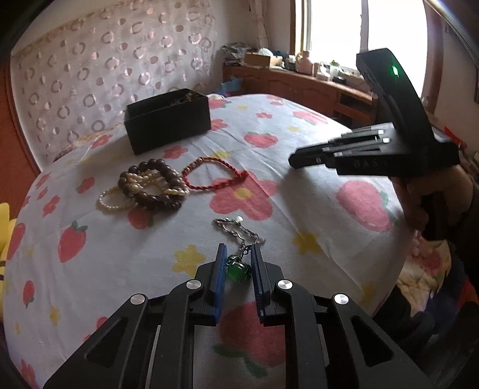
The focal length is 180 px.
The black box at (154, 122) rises 58 mm from the bed.
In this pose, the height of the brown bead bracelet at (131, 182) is 19 mm.
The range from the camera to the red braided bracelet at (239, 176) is 192 mm.
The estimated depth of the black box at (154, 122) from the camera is 219 mm.
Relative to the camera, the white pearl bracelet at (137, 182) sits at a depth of 177 mm.
